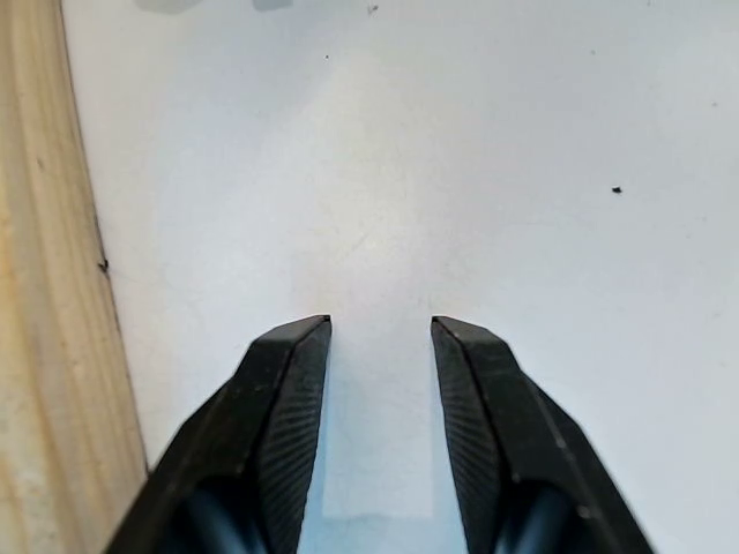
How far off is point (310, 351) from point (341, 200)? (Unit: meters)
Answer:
0.054 m.
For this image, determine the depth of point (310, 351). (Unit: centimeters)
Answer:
7.9 cm.
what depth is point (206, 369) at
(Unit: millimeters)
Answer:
104 mm.
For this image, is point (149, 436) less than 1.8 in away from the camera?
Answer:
No.
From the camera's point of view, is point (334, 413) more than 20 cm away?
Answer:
No.
